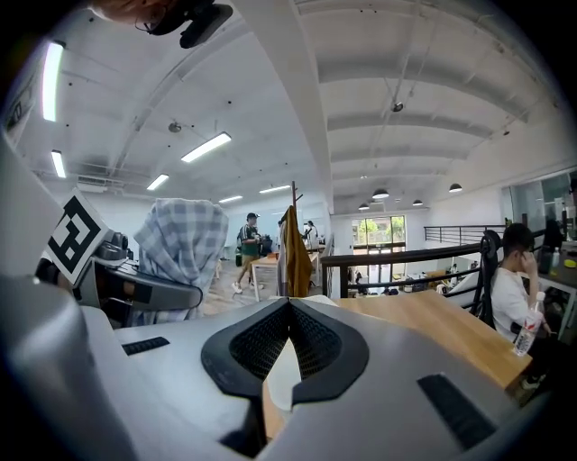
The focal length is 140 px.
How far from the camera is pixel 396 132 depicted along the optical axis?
106.13 inches

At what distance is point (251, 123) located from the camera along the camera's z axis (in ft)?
8.313

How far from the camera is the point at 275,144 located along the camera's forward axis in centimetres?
342.8

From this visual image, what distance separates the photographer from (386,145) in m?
3.360

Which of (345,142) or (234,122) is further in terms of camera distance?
(345,142)

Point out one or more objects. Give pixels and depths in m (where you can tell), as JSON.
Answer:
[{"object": "coat rack", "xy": [290, 252], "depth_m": 1.136}, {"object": "cloth", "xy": [180, 239]}]

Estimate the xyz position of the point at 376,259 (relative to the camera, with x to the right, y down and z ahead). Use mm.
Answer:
(634, 209, 884)

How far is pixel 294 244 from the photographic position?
1.152 m

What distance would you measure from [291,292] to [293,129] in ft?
11.482

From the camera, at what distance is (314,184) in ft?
20.189

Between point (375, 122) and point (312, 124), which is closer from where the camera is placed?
point (312, 124)

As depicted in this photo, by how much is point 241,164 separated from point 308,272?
4.475m

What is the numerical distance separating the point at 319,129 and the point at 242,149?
10.504 ft

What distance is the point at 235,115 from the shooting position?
220.3cm

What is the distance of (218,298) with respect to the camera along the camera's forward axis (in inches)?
99.00

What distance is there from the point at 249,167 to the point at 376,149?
14.428 feet

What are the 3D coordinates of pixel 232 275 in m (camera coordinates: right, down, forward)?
(-1.851, 1.449, 4.084)

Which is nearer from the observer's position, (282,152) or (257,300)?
(257,300)
